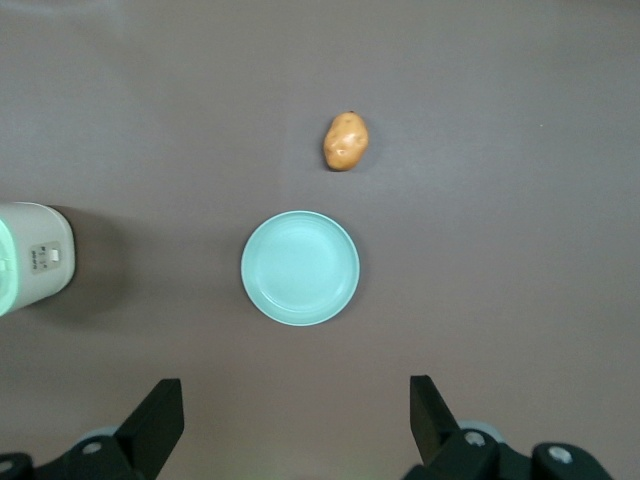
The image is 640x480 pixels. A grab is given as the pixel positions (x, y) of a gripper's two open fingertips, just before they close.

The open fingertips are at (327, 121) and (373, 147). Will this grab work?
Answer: Yes

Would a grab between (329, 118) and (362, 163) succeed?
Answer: Yes

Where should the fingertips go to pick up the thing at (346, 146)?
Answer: [[322, 132], [370, 154]]

